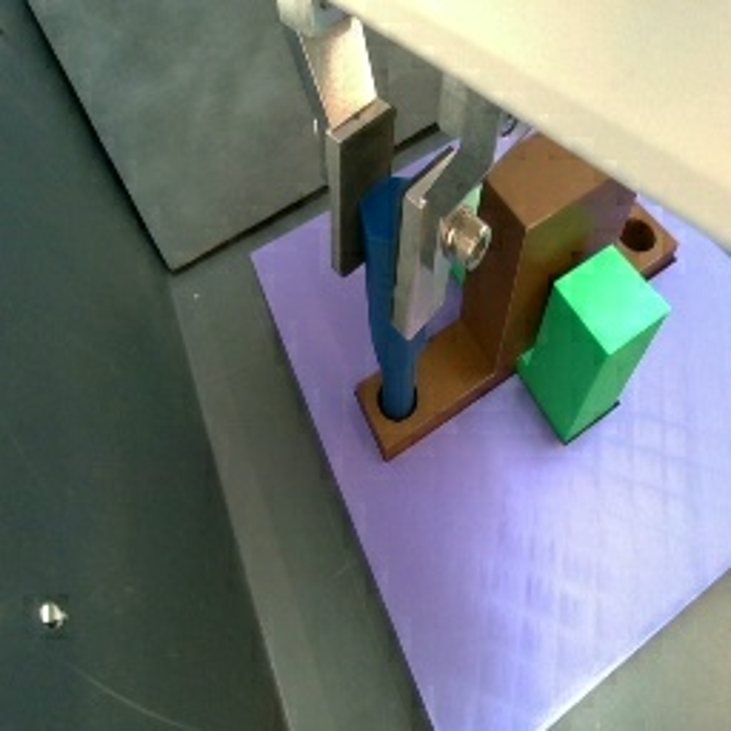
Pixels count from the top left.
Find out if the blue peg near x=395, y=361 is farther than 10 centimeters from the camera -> Yes
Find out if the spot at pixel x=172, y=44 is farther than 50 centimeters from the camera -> No
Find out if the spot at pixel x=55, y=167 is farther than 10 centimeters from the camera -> Yes
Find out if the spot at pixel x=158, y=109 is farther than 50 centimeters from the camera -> No
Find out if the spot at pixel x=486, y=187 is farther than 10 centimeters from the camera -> Yes
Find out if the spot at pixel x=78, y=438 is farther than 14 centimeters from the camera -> Yes
